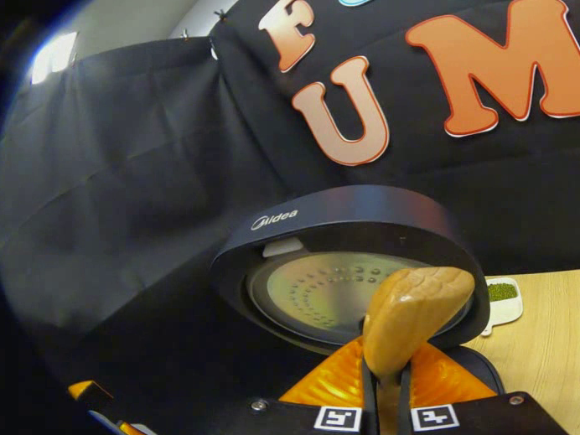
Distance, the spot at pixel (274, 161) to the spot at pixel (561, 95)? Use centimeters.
84.9 centimeters
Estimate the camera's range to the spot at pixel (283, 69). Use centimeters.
70.2 centimeters
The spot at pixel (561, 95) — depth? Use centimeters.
23.5 centimeters
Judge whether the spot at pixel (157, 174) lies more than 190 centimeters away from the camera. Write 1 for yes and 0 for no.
0
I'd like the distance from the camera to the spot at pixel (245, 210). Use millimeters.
828 millimeters
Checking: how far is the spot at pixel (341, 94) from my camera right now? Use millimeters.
602 millimeters
